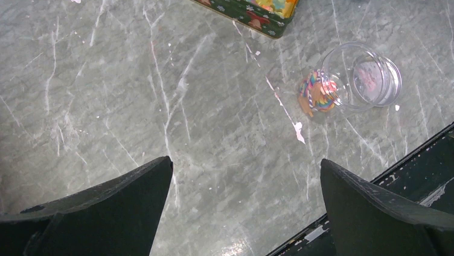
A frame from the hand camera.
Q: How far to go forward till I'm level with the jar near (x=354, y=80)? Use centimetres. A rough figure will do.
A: 25 cm
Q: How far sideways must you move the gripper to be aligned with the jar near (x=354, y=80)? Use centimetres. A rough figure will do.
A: right 16 cm
